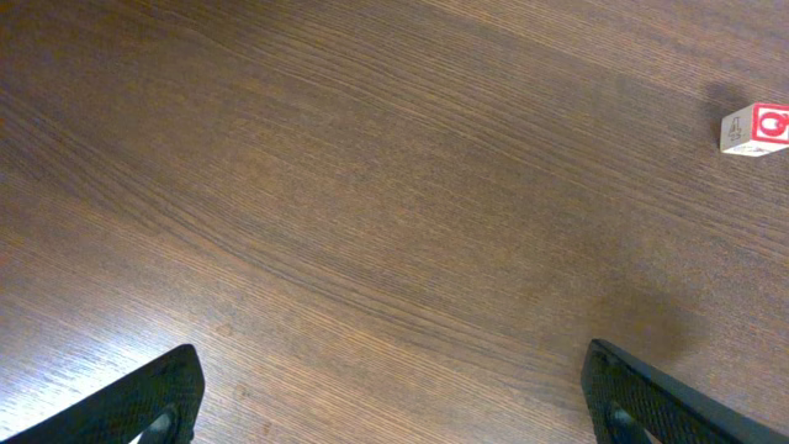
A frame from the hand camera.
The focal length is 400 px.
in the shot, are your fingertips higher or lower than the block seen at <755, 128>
Lower.
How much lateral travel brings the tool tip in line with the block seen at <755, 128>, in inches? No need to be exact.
11 right
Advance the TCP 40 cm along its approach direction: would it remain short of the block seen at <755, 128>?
Nope.
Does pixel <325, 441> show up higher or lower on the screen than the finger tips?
Lower.
